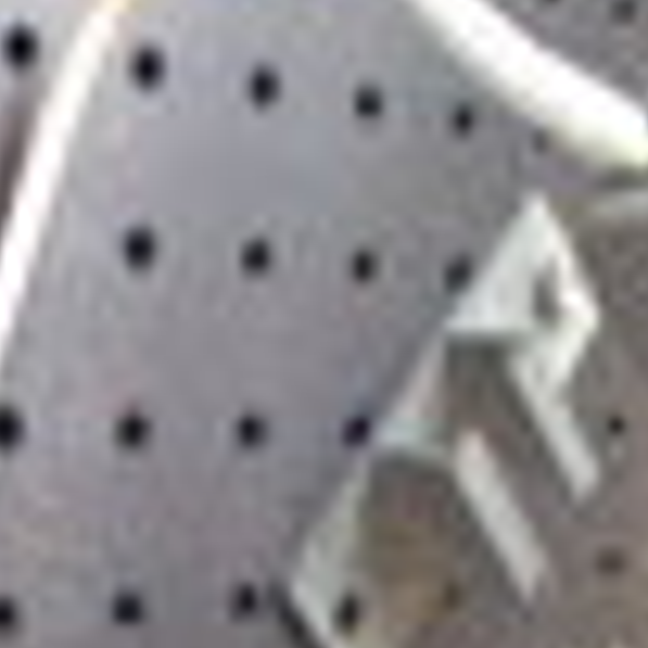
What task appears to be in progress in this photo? The camera appears to be viewing a pale, angular bracket at a perforated board, possibly to handle or inspect it, although the exact task is not clear.
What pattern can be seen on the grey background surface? The grey surface has a regular grid of small, dark, round holes.
Tell me how far into the scene the grey clip near (451, 476) sits, measured from the camera. Roughly 25.3 cm.
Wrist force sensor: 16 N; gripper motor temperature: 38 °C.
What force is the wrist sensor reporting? The wrist sensor is reporting a force of 16 N.
checking depth order, the spot at pixel (438, 209) or the spot at pixel (31, 108) nearer the camera? The spot at pixel (31, 108).
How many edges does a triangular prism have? A triangular prism has nine edges.
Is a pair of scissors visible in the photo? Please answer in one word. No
Let me know the depth of the spot at pixel (387, 451). Roughly 26.5 cm.
